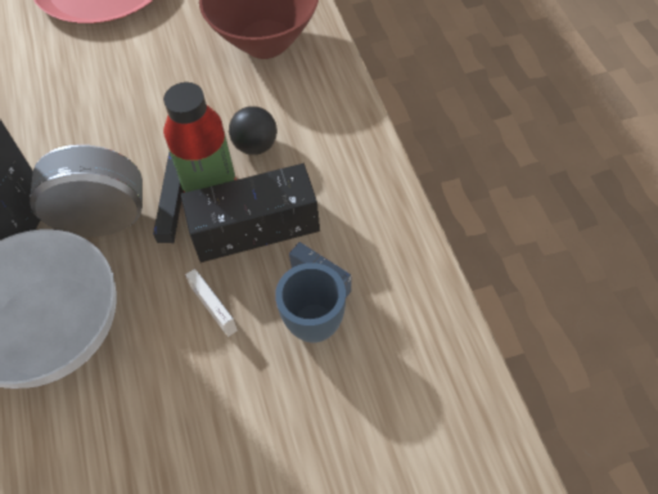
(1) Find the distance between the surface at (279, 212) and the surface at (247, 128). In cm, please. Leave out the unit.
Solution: 9.5
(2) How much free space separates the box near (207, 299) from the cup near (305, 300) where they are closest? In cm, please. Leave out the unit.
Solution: 3.7
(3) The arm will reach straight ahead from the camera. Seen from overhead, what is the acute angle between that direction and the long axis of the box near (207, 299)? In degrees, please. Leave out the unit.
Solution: 33
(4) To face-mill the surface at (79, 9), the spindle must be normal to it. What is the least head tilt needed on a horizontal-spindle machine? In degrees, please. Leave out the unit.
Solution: 90
